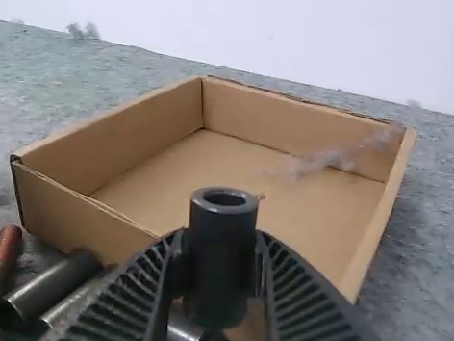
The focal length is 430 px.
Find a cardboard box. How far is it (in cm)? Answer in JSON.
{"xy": [107, 184], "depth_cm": 26.9}
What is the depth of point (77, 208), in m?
0.19
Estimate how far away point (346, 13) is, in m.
0.42
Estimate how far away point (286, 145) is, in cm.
32.5
